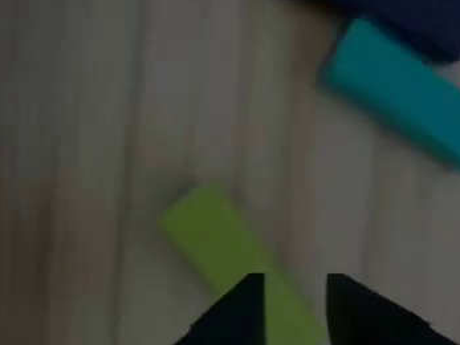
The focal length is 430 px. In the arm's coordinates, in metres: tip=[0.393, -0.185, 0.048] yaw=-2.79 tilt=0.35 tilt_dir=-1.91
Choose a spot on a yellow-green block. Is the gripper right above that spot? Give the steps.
Yellow-green block: pixel (208, 232)
Going straight down, the gripper lands at: (257, 259)
Error right in the picture ≈ -0.018 m
Error up in the picture ≈ 0.010 m
Picture right, in the arm's axes = (cos(yaw), sin(yaw)) = (cos(-2.79), sin(-2.79)) = (-0.939, -0.344)
Picture up, in the arm's axes = (-sin(yaw), cos(yaw)) = (0.344, -0.939)
Move = error right × picture right + error up × picture up = -0.018 × (-0.939, -0.344) + 0.010 × (0.344, -0.939) = (0.020, -0.003) m
Goal = tip + move = (0.393, -0.185) + (0.020, -0.003) = (0.413, -0.188) m
Length of the move = √(0.020² + (-0.003)²) = 0.02022 m
Lined up (within 0.02 m)? 0.02022 ≥ 0.02, so no
